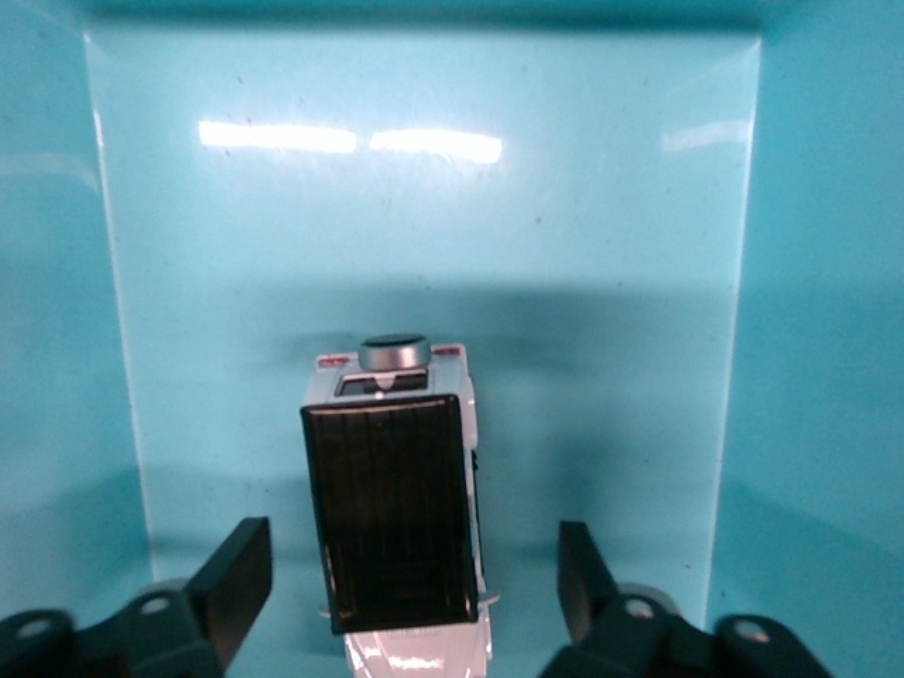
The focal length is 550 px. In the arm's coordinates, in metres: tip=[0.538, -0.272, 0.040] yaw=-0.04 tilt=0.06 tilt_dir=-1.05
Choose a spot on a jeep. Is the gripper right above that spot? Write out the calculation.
Jeep: at (400, 509)
Where the gripper would land: (419, 540)
Error right in the picture ≈ -0.005 m
Error up in the picture ≈ 0.017 m
Picture right, in the arm's axes = (cos(yaw), sin(yaw)) = (cos(-0.04), sin(-0.04)) = (0.999, -0.040)
Picture up, in the arm's axes = (-sin(yaw), cos(yaw)) = (0.040, 0.999)
Move = error right * picture right + error up * picture up = -0.005 * (0.999, -0.040) + 0.017 * (0.040, 0.999) = (-0.004, 0.017) m
New position = tip + move = (0.538, -0.272) + (-0.004, 0.017) = (0.534, -0.255) m
Distance to move = sqrt((-0.004)^2 + 0.017^2) = 0.017 m
Lined up (within 0.02 m)? 0.017 < 0.02, so yes
